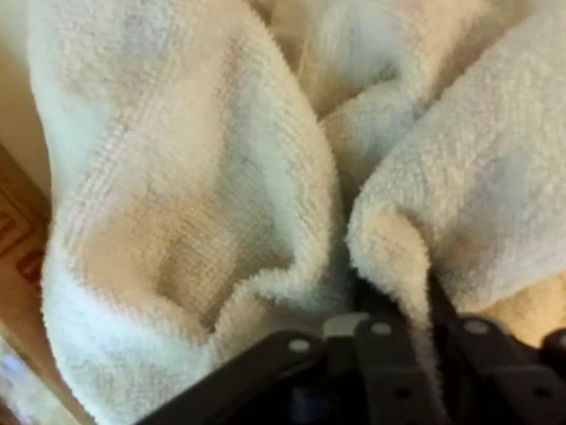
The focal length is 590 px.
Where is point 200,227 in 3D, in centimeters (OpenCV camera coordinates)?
(-2.1, 0.4, 15.0)

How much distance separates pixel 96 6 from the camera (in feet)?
0.455

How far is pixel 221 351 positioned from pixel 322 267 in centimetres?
3.2

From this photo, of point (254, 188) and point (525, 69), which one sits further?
point (254, 188)

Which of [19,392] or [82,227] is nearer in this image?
[82,227]

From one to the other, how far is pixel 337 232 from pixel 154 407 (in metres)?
0.063

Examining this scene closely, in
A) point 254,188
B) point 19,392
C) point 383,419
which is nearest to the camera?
point 383,419

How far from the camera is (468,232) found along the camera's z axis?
13.9 centimetres

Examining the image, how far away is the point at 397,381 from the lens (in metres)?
0.100

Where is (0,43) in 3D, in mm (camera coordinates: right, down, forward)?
(-92, -55, 195)

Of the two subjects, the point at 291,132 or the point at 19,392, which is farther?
the point at 19,392

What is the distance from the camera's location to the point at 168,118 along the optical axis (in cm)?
14.3

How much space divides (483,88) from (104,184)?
90mm

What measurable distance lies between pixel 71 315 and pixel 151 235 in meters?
0.027

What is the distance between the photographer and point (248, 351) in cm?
11.7

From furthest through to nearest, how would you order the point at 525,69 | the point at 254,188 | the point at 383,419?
the point at 254,188 → the point at 525,69 → the point at 383,419

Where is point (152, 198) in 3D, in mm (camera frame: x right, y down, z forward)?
(-32, -3, 145)

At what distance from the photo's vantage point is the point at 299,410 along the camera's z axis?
11.8 centimetres

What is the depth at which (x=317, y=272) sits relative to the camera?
0.143m

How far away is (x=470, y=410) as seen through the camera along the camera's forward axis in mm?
112

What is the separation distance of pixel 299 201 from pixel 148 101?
43 mm

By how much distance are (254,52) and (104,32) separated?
0.035 m

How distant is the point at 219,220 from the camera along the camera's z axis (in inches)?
5.96
